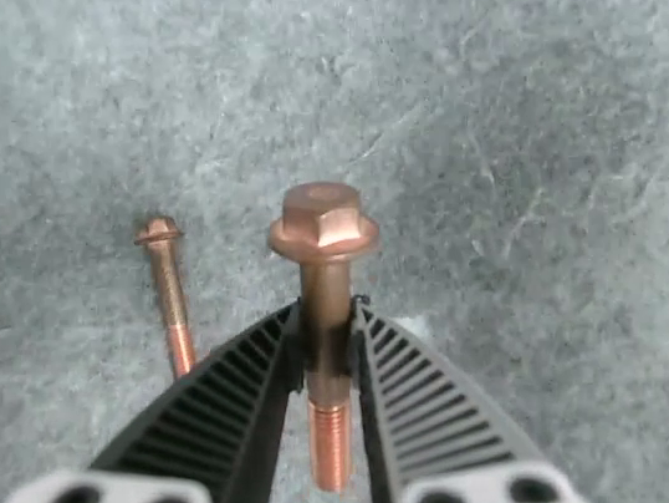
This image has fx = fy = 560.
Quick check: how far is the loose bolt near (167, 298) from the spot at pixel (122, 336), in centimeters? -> 3.0 centimetres
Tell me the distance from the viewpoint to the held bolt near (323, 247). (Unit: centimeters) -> 11.2 centimetres
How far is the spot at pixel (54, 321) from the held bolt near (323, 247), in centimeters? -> 18.6 centimetres
